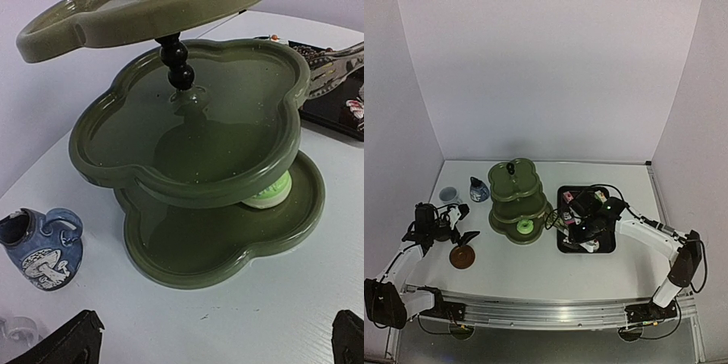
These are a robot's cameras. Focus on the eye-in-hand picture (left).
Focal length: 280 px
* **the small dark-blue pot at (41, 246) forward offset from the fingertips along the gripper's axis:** 14.3 cm.
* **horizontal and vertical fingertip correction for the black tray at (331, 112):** Right 18.3 cm; up 2.4 cm.
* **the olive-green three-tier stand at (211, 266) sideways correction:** Left 0.8 cm.
